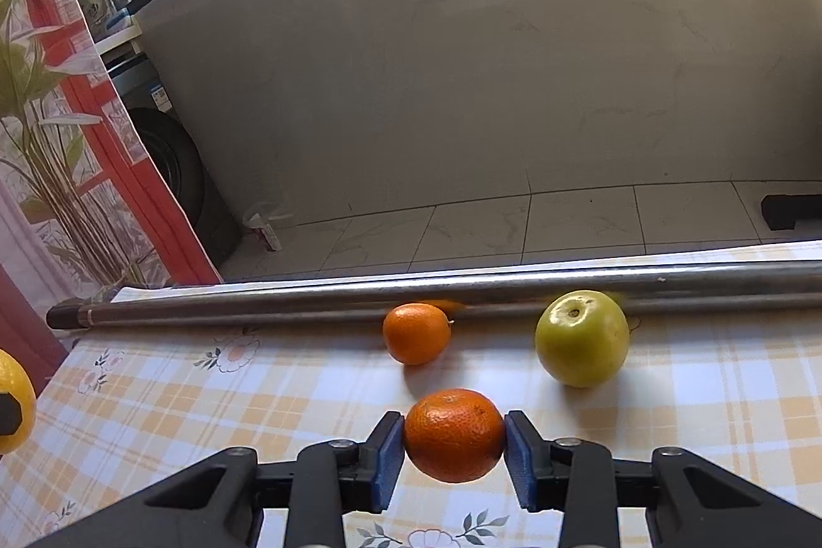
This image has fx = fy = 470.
Would a line sliding down from the top of the photo reach the orange at 452,429 before the yellow fruit at 581,335? Answer: No
To drop the yellow fruit at 581,335 out of the shot soonest, which way should the camera pan, left or right? Answer: Left
If you're looking at the yellow fruit at 581,335 in the image and want to look at the orange at 452,429 next, which way do you shift your gaze, right or left? Answer: Left
